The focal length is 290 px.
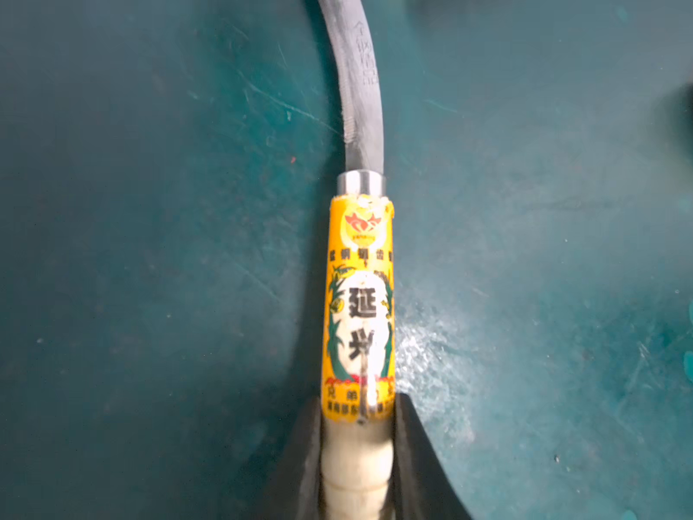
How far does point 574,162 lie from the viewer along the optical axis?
0.139 m

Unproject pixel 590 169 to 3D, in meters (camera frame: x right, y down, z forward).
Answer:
(0.123, -0.043, 0.141)

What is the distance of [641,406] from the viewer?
0.135m

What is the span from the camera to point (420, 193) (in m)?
0.115

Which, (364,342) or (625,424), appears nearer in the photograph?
(364,342)

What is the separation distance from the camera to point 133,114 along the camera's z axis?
91mm

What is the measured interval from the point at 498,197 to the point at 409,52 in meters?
0.069

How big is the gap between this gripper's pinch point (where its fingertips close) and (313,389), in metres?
0.017

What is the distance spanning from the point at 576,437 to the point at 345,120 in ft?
0.508

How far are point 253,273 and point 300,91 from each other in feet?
0.210

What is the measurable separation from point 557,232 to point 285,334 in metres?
0.128

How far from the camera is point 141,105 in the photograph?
92 mm

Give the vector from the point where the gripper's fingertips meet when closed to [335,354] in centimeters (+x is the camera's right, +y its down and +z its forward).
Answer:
(-0.6, -2.5, -1.7)

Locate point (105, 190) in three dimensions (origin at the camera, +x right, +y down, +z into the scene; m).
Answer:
(-0.071, -0.019, 0.087)

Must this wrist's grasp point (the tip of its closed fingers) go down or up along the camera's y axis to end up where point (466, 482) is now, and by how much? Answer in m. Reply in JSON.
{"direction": "down", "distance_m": 0.029}

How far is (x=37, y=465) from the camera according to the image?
0.256ft

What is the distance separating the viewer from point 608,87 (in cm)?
15.1

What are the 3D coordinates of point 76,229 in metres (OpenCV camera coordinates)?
(-0.076, -0.008, 0.085)

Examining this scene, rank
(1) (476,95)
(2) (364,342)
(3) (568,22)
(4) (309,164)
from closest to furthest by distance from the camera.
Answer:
1. (2) (364,342)
2. (4) (309,164)
3. (1) (476,95)
4. (3) (568,22)

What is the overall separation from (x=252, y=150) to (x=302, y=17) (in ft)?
0.177

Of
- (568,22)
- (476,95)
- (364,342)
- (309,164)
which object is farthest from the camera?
(568,22)

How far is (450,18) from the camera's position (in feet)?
0.417

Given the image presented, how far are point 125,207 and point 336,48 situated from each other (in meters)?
0.084

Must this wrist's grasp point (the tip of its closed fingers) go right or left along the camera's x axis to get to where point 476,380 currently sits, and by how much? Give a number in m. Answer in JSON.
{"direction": "right", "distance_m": 0.047}

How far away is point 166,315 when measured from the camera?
0.290 ft

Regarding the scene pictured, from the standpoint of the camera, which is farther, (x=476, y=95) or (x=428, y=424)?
(x=476, y=95)
